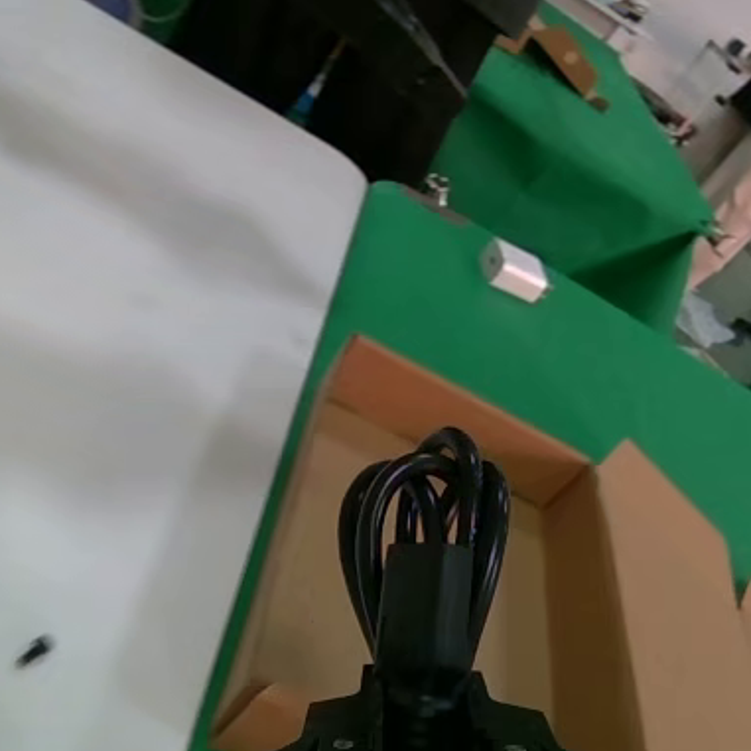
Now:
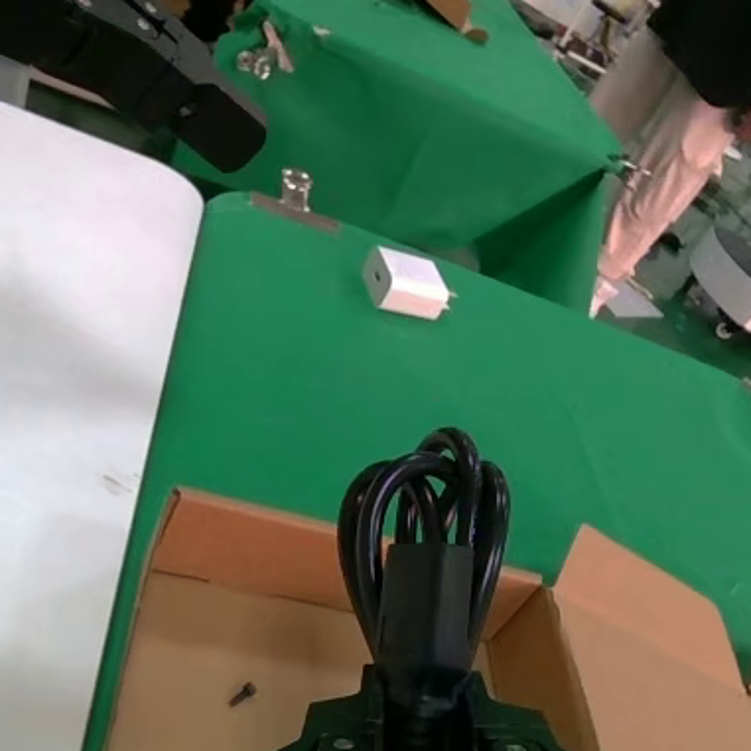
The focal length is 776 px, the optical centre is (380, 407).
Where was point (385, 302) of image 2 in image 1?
[495, 280]
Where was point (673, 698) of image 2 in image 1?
[675, 570]
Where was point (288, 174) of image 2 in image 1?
[432, 177]
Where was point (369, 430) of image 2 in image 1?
[473, 360]
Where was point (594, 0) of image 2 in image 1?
[716, 97]
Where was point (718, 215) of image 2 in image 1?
out of view
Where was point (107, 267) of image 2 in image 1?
[299, 211]
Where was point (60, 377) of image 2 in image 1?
[267, 270]
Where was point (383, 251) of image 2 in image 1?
[499, 242]
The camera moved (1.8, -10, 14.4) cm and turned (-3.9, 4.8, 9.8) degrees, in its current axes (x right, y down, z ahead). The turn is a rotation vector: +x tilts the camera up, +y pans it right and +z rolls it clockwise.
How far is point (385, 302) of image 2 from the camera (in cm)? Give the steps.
Match in image 1: (495, 280)
Lens distortion: small
Corrected for the turn = (495, 280) rotated by (3.9, -4.8, -9.8) degrees = (403, 214)
Shift in y = 214 − 302 = -88 px
Pixels from centre = 214 − 407 = -193 px
Depth = (focal length × move down − pixels from centre × move ahead) ÷ shift = (776 × (-10) − (-193) × 14.4) ÷ (-88) = (-7760 − (-2779.2)) ÷ (-88) = -4980.8 ÷ (-88) = 56.6 cm
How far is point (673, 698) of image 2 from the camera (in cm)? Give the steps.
Match in image 1: (675, 570)
Lens distortion: small
Corrected for the turn = (675, 570) rotated by (3.9, -4.8, -9.8) degrees = (618, 467)
Shift in y = 467 − 698 = -231 px
Pixels from centre = 467 − 407 = 60 px
Depth = (focal length × move down − pixels from centre × move ahead) ÷ shift = (776 × (-10) − 60 × 14.4) ÷ (-231) = (-7760 − 864) ÷ (-231) = -8624 ÷ (-231) = 37.3 cm
